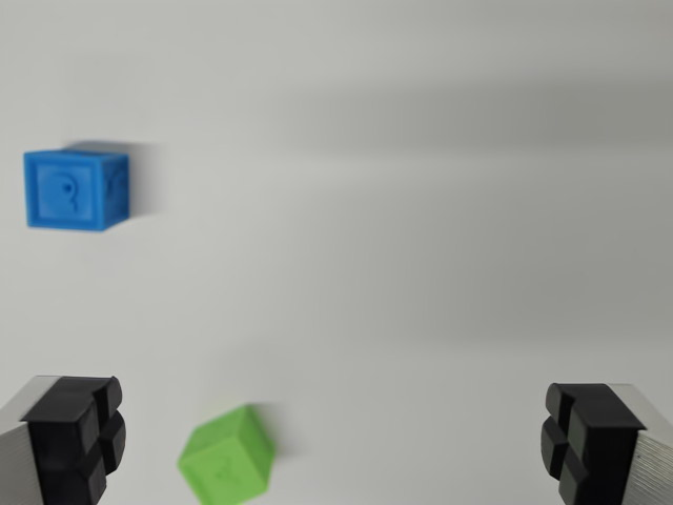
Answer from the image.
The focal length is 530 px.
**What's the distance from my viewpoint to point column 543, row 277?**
Approximately 44.3 centimeters.

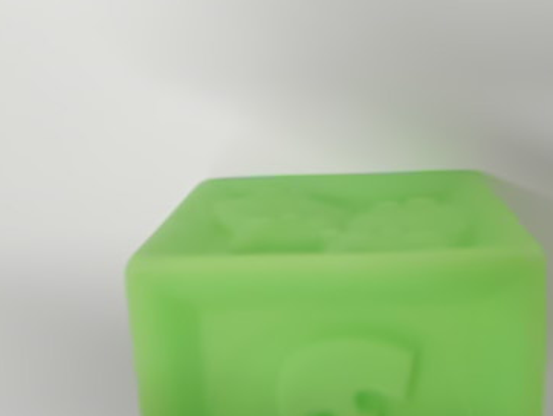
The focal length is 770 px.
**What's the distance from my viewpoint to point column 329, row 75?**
Approximately 14.0 centimeters.

